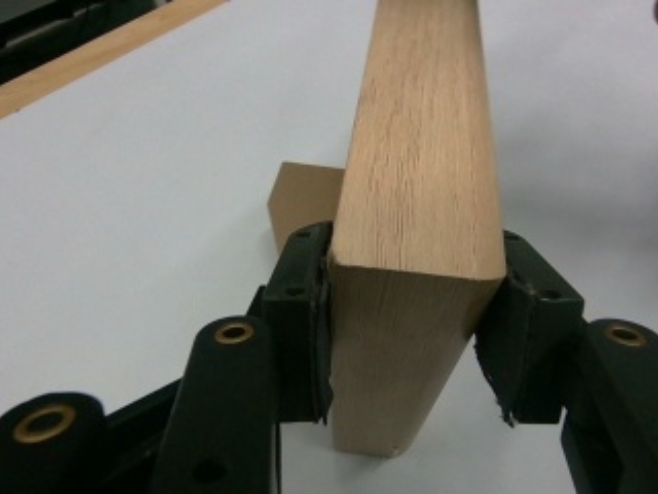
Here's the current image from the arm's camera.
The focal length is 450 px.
In camera coordinates, point [173, 118] has a depth of 313 mm.
The estimated depth of point [48, 159] from the camera is 303 mm.
Of point [348, 93] and point [165, 208], the one nearer the lens is point [165, 208].
The z-distance from the camera to point [70, 46] is 1738 mm.
The camera sees point [169, 350] at a depth of 203 mm.
